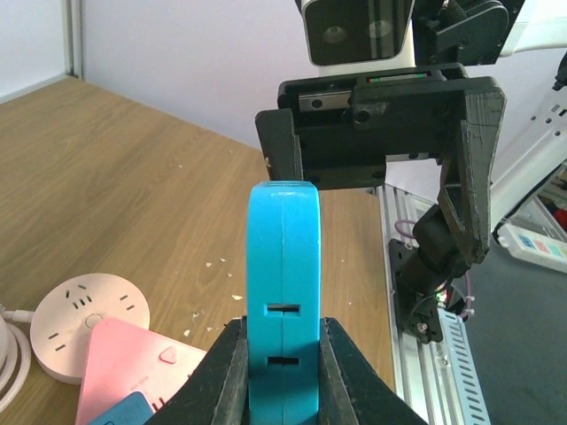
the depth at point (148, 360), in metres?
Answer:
0.300 metres.
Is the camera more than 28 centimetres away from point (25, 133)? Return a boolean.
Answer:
true
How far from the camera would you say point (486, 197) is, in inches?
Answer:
Point (486, 197) sits about 5.9 inches away.
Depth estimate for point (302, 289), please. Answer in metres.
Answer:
Maybe 0.078 metres.
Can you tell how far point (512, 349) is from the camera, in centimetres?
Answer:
I'd say 54.0 centimetres.
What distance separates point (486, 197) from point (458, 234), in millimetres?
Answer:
Roughly 24 millimetres.
